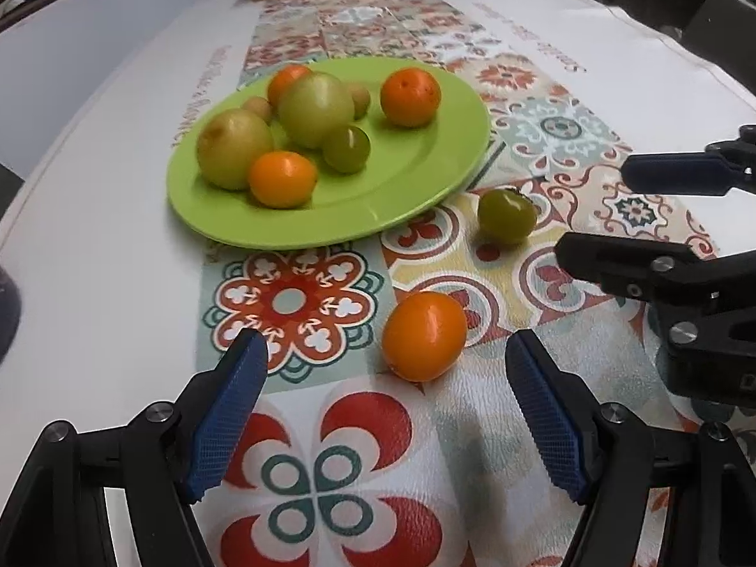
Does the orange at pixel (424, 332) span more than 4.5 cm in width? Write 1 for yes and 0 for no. 0
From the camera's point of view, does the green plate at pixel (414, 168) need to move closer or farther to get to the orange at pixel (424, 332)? Closer.
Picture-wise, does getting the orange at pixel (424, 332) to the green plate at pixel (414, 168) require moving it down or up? Up.
